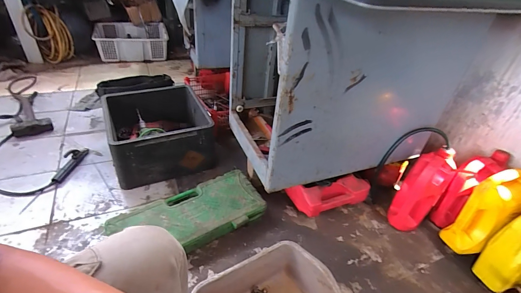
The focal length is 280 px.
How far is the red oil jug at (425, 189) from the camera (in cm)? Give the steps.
Edge pixels: (451, 148), (397, 229)
Real size ≈ 34.6 cm
Size in the image = √((451 - 397)² + (229 - 148)²) = 97 px
Distance from the camera = focal length × real size / size in the image = 280 × 34.6 / 97 = 99.9 cm
